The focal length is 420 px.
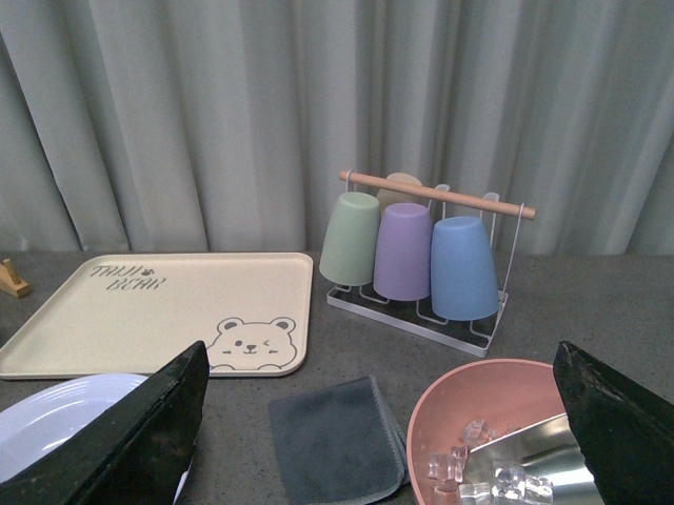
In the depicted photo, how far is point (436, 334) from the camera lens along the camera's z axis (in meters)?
0.55

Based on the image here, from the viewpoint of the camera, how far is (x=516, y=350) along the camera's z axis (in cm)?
53.4

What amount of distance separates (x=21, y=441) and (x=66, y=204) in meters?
0.43

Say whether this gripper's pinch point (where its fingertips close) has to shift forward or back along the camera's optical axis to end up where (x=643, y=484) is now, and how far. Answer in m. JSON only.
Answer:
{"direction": "back", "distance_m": 0.026}

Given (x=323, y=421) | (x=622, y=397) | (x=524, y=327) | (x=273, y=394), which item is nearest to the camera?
(x=622, y=397)

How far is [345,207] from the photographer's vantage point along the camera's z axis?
1.753 ft

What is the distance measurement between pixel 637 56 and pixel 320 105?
47.4 centimetres

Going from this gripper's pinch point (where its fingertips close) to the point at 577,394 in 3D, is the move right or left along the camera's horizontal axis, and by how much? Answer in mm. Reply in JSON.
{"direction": "right", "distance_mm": 45}

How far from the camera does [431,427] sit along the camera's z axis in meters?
0.36

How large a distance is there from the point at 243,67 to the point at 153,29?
0.433 ft

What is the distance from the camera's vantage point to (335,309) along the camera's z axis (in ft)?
2.01

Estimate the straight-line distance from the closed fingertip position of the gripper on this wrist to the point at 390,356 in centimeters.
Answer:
44.2

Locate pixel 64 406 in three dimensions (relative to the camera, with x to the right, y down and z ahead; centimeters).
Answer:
(-28.2, 15.4, 42.9)

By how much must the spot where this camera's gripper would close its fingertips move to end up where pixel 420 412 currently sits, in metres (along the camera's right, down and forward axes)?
(0.060, 0.104, 0.238)

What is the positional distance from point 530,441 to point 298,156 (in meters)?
0.52

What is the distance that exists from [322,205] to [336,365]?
0.31 m

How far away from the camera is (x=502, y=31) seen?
1.934 feet

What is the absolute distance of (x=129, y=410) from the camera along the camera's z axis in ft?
0.24

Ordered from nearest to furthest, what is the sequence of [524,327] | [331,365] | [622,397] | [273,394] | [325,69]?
[622,397]
[273,394]
[331,365]
[524,327]
[325,69]

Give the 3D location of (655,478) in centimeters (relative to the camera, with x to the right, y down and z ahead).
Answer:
(5.5, 3.8, 7.3)

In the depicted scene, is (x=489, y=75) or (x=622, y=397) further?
(x=489, y=75)

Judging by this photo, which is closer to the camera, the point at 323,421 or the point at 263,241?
the point at 323,421

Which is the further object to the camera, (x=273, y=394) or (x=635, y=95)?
(x=635, y=95)

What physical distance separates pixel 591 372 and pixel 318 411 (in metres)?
0.39

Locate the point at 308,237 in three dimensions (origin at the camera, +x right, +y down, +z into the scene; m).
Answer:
(-0.054, -0.037, 0.771)

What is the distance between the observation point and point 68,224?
737 mm

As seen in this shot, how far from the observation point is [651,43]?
1.969 ft
